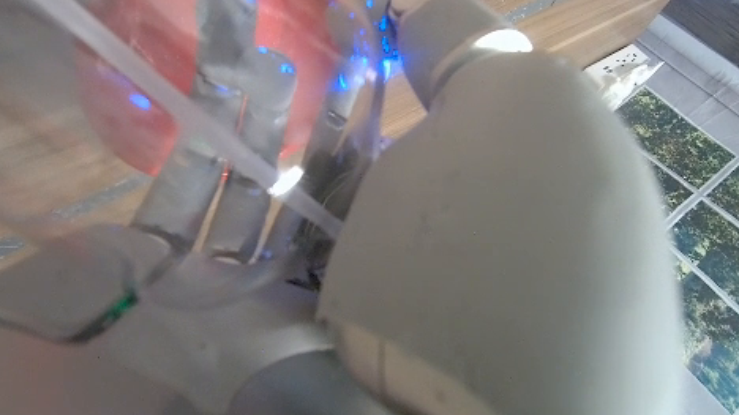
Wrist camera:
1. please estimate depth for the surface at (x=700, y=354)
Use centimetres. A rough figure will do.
51 cm
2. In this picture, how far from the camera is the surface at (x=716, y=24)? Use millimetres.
1427 mm
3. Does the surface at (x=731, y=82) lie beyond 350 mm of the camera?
yes
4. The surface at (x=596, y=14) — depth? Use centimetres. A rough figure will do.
51 cm
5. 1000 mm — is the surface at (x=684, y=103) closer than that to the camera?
yes
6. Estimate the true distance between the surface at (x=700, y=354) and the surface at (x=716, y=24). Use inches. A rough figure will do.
60 in
